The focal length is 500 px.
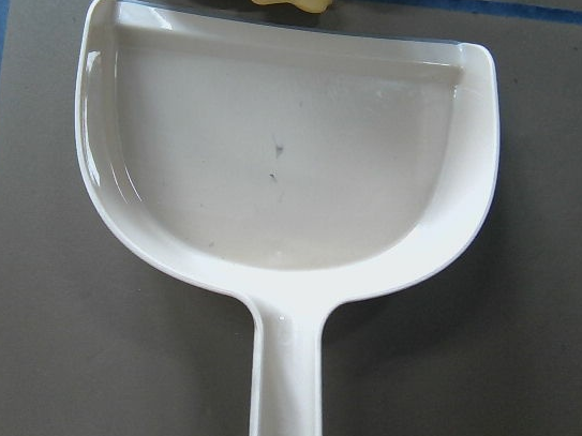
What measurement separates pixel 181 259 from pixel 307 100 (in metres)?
0.121

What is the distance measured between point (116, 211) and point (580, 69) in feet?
1.011

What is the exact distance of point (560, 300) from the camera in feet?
1.009

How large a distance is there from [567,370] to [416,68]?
20.3cm

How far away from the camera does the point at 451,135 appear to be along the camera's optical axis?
308 mm

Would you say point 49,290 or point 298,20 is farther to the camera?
point 298,20

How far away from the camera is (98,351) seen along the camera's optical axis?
0.877 feet

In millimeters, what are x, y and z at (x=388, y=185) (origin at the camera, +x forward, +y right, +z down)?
(300, 58, -19)

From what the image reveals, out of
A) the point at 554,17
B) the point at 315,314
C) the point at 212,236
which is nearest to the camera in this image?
the point at 315,314

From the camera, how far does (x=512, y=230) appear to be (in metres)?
0.310

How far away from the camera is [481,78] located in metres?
0.302

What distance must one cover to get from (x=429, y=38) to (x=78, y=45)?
21.6cm

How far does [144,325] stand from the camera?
10.72 inches

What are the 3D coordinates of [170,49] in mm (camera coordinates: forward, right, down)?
(294, -72, -101)

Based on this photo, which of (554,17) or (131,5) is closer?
(131,5)

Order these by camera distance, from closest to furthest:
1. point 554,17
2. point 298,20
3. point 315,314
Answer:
point 315,314 → point 298,20 → point 554,17

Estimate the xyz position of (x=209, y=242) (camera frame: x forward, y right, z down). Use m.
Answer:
(0.282, -0.046, 0.014)

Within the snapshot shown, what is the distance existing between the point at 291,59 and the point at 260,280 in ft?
0.444

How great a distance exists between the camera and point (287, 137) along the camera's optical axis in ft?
0.970

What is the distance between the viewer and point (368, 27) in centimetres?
31.5

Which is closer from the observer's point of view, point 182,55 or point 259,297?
point 259,297

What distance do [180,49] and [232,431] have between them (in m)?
0.220

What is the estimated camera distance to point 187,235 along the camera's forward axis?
28.1 cm
